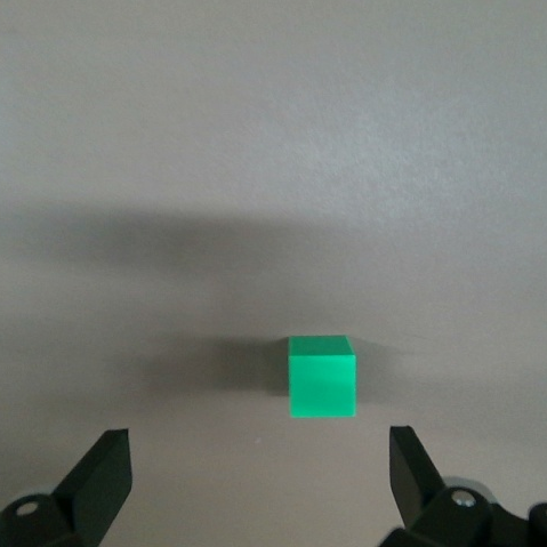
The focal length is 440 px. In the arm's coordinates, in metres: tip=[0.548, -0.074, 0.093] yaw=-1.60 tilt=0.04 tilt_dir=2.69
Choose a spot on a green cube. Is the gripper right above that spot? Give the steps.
Green cube: pixel (323, 364)
Going straight down, the gripper lands at: (271, 354)
Error right in the picture ≈ 0.028 m
Error up in the picture ≈ 0.006 m, after correcting for the viewing angle (in raw pixels, the point is below the landing spot)
Picture right, in the arm's axes = (cos(yaw), sin(yaw)) = (cos(-1.60), sin(-1.60)) = (-0.029, -1.000)
Picture up, in the arm's axes = (-sin(yaw), cos(yaw)) = (1.000, -0.029)
Move = error right × picture right + error up × picture up = 0.028 × (-0.029, -1.000) + 0.006 × (1.000, -0.029) = (0.005, -0.028) m
Goal = tip + move = (0.548, -0.074) + (0.005, -0.028) = (0.553, -0.102) m
Length of the move = √(0.005² + (-0.028)²) = 0.028 m
Lined up (within 0.02 m)? 0.028 ≥ 0.02, so no
